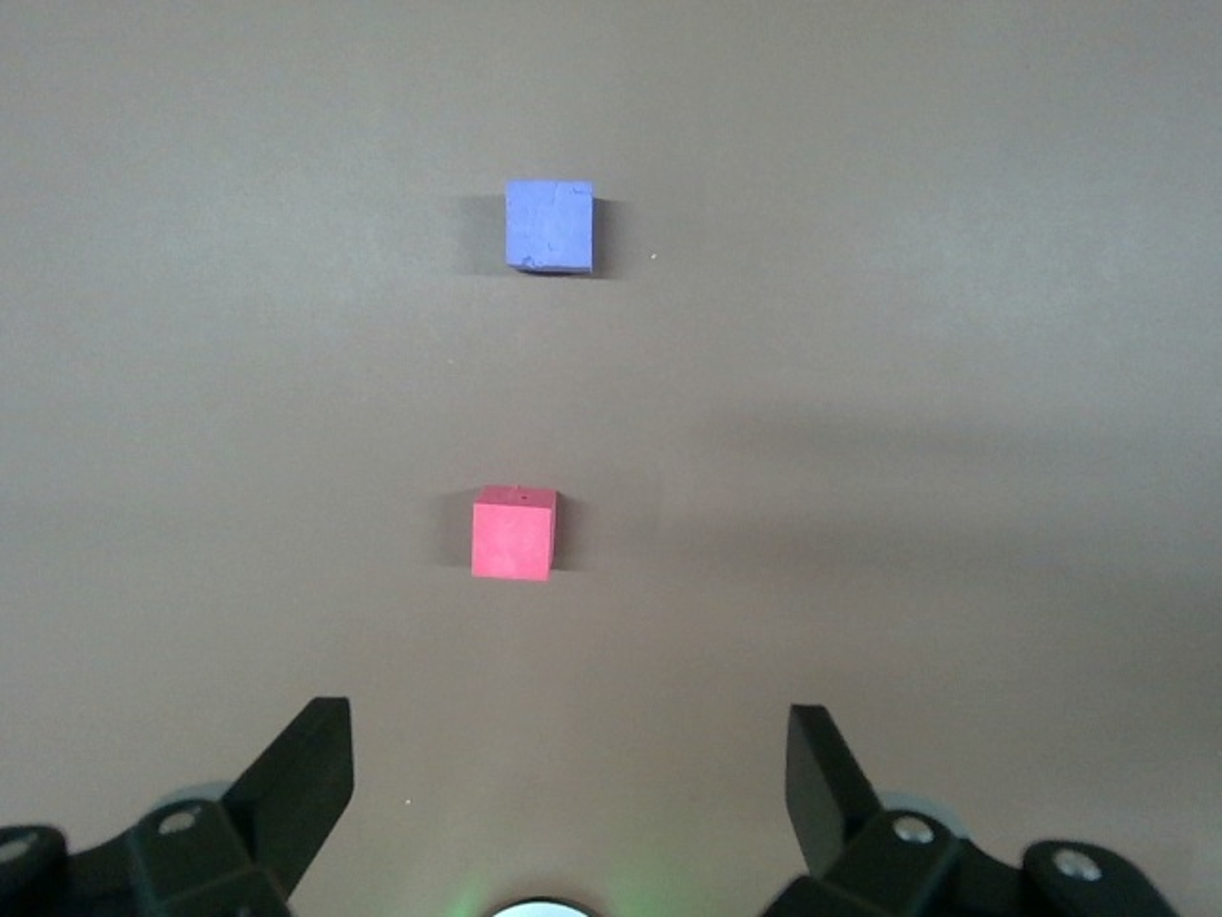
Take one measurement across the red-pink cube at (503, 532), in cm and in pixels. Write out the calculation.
True span ≈ 6.5 cm
Edge pixels: (472, 530), (556, 536)
Span in pixels = √((556 - 472)² + (536 - 530)²) = 84 px
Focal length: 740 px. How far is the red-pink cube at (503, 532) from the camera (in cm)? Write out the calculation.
Depth = focal length × true span / span in pixels = 740 × 6.5 / 84 = 57.3 cm
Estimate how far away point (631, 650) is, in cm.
65.5
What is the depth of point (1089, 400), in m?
0.619
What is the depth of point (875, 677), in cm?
66.4
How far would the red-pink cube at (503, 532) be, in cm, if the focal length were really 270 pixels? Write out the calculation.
Depth = focal length × true span / span in pixels = 270 × 6.5 / 84 = 20.9 cm
